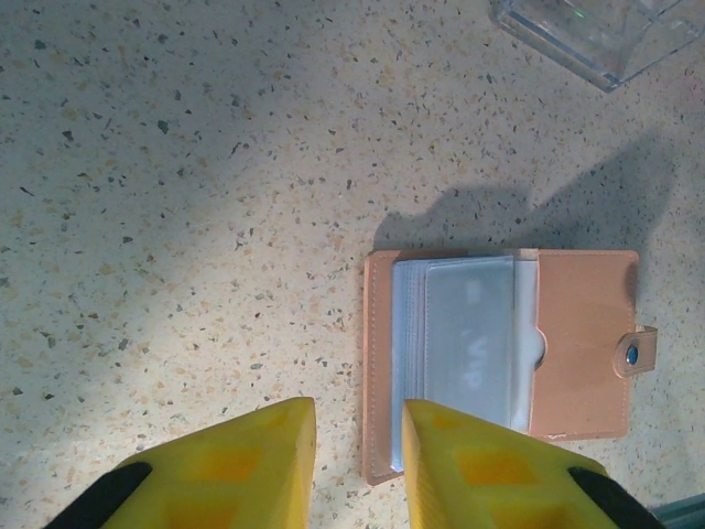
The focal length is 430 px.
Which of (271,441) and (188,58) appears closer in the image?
(271,441)

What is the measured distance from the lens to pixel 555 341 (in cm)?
22.4

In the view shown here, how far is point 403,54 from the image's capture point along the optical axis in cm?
18.8

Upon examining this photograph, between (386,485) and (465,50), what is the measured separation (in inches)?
8.28

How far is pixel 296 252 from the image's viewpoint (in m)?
0.171

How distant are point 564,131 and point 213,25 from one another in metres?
0.195

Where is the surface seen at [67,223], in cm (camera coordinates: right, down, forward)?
(-8.9, -1.3, 13.3)

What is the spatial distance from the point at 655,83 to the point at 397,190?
0.735 ft

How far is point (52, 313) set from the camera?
5.24 inches

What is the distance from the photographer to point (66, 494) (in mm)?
138

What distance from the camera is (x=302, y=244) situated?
0.563 ft

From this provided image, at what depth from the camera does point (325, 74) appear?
0.561 feet

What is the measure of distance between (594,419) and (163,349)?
221 millimetres

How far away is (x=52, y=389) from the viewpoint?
134mm

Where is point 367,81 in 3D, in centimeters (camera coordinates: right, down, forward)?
(0.6, -7.7, 18.0)

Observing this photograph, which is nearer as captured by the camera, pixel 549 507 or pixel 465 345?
pixel 549 507

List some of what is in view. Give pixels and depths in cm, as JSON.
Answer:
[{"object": "table", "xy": [165, 198], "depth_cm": 14.6}]

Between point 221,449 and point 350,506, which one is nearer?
point 221,449
